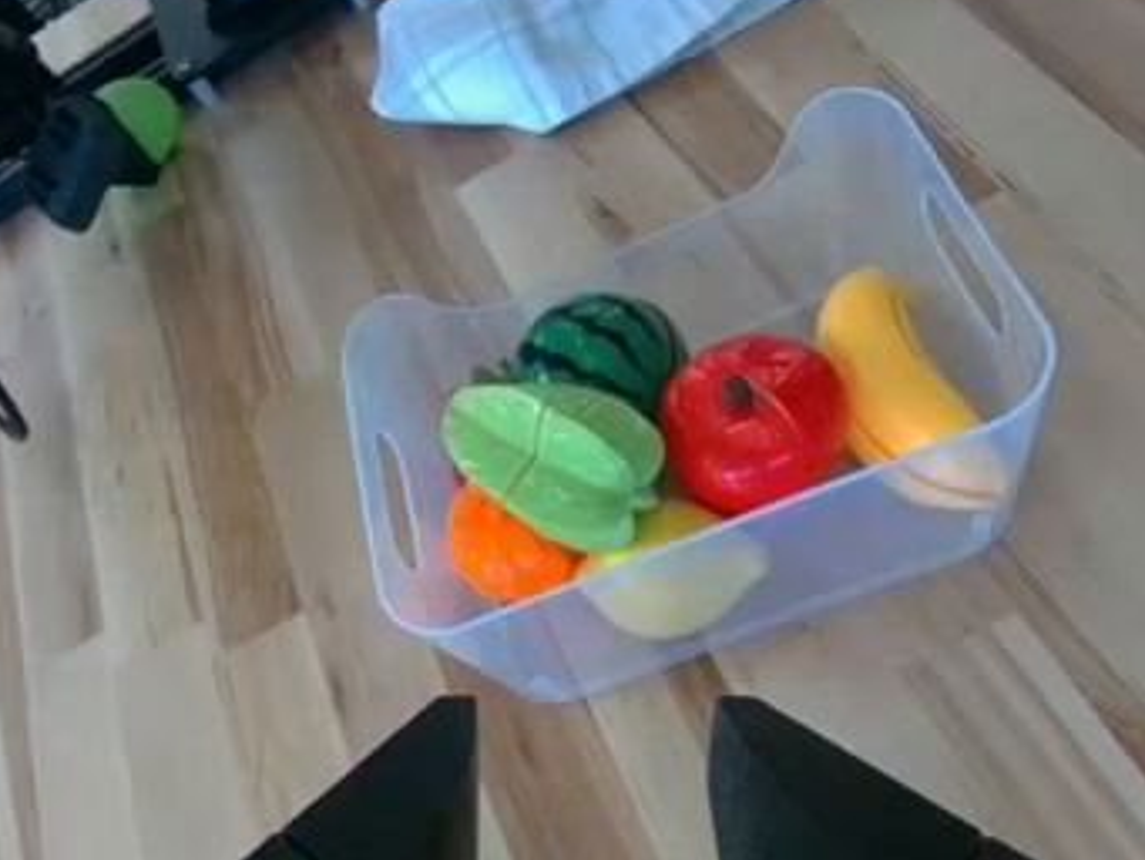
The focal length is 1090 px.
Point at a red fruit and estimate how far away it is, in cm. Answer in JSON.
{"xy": [753, 418], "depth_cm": 32.2}
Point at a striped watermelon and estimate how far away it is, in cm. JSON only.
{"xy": [602, 347], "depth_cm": 34.7}
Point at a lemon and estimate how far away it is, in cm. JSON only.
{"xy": [659, 569], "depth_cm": 29.5}
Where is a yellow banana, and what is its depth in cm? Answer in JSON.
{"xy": [904, 374], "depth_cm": 32.7}
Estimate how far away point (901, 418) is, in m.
0.323
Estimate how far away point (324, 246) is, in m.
0.523
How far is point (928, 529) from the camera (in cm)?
31.2
